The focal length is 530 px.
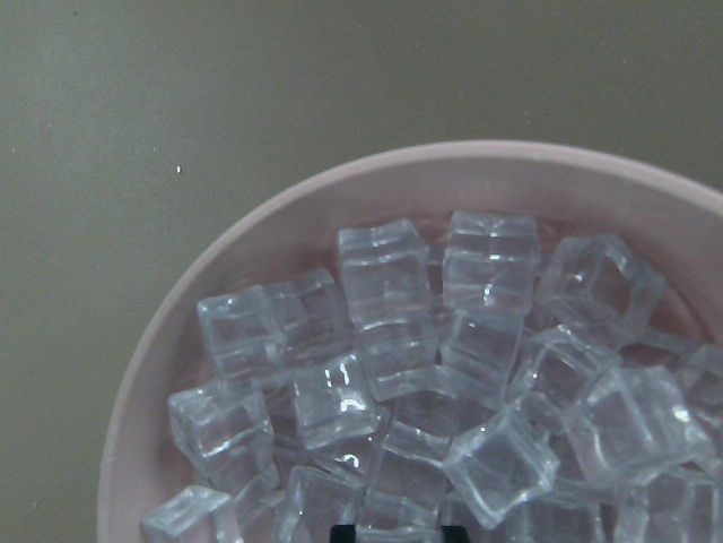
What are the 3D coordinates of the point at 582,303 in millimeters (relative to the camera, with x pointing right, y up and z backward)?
(60, -8, -144)

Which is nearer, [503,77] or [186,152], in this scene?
[503,77]

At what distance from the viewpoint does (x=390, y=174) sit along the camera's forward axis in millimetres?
125

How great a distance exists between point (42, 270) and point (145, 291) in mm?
75

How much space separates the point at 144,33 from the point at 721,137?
267 millimetres

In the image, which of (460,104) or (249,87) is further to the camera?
(249,87)

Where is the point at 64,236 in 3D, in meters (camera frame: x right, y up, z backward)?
(-0.165, 0.021, -0.291)

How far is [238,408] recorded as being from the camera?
15.6 cm

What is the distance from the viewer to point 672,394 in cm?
12.8

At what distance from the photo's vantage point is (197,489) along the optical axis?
160mm

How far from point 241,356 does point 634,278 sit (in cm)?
11.0

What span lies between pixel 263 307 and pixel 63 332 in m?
0.192

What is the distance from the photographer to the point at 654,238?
125mm

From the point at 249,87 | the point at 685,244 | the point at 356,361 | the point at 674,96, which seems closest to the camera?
the point at 685,244

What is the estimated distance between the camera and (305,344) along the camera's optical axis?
16.2cm

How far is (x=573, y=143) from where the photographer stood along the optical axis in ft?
0.650

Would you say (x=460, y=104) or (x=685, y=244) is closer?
(x=685, y=244)

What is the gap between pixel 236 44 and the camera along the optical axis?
25.3 centimetres

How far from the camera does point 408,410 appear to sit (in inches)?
6.38

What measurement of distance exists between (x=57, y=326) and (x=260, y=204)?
0.473 feet

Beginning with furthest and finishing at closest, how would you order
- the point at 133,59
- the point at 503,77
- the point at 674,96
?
the point at 133,59 → the point at 503,77 → the point at 674,96

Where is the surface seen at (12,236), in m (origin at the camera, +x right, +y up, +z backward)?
(-0.204, 0.022, -0.307)
